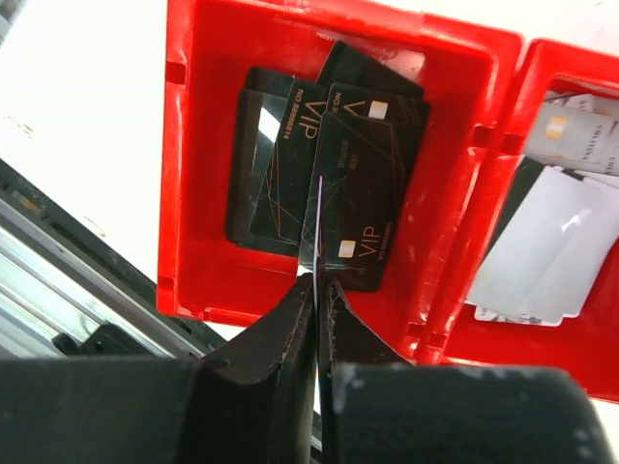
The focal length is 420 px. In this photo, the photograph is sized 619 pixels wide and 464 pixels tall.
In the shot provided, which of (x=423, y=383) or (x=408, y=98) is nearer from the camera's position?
(x=423, y=383)

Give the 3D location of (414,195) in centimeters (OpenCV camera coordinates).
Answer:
(5.3, -1.8, 20.8)

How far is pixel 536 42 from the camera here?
5.17 inches

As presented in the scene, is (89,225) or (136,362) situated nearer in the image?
(136,362)

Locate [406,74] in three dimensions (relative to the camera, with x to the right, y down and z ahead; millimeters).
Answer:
(49, -80, 210)

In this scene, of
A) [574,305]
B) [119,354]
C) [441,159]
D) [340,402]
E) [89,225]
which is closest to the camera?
[340,402]

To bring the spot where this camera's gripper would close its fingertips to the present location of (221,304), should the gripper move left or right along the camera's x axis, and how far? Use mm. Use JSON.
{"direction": "left", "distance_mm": 52}

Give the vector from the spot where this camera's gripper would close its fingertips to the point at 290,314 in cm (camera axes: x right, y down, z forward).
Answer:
(-0.9, 0.2, -4.5)

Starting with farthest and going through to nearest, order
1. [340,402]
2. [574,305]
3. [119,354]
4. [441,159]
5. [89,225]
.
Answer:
[119,354] > [89,225] > [574,305] > [441,159] > [340,402]

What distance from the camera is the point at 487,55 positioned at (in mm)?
136

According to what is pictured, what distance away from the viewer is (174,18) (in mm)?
143

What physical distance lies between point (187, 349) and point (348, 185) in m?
0.184

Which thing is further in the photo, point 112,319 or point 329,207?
point 112,319

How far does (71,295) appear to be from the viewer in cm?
30.3

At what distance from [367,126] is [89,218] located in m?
0.188

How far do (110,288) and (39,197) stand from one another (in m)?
0.074

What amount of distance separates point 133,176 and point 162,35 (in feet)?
0.273

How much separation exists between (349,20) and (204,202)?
10.7 centimetres

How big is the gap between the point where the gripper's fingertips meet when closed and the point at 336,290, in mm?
25

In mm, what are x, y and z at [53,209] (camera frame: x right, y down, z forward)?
(-165, -15, 279)

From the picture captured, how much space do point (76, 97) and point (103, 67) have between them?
2.5 centimetres

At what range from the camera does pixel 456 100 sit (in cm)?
17.0

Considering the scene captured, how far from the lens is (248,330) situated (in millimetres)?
94

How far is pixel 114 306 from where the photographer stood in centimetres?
30.4

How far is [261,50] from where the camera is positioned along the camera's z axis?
207 millimetres

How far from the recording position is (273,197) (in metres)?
0.225

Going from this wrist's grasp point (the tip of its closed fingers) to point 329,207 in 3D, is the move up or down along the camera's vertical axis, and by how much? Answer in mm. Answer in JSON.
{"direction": "up", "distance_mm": 32}
